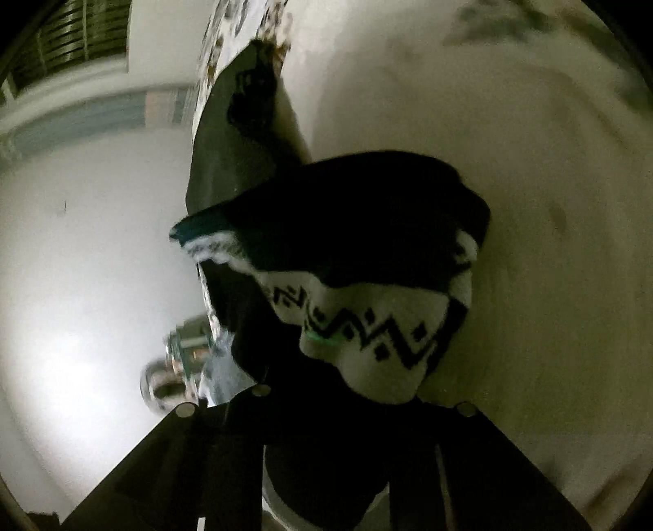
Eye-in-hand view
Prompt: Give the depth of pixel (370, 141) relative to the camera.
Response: 9.0 centimeters

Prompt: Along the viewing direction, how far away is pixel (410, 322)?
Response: 7.2 centimeters

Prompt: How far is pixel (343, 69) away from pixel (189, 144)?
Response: 204.4 centimeters

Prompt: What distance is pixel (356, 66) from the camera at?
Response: 8.1 centimeters

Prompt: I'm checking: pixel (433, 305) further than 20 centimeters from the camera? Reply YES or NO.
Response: NO

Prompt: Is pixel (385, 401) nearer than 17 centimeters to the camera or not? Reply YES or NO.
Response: YES

